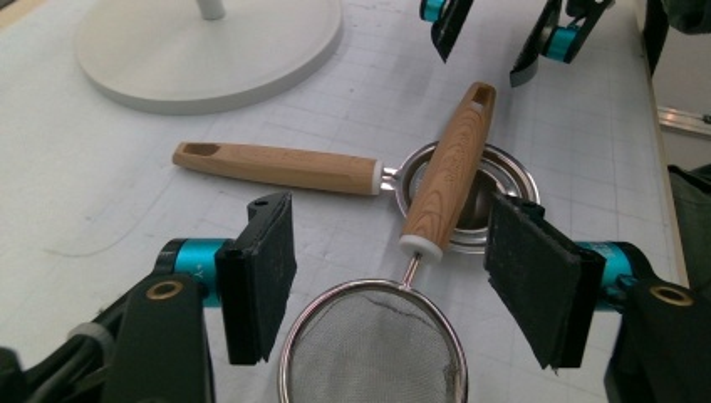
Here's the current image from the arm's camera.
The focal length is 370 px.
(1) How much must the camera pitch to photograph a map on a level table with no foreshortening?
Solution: 34 deg
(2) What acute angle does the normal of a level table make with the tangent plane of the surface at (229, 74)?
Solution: 90 deg
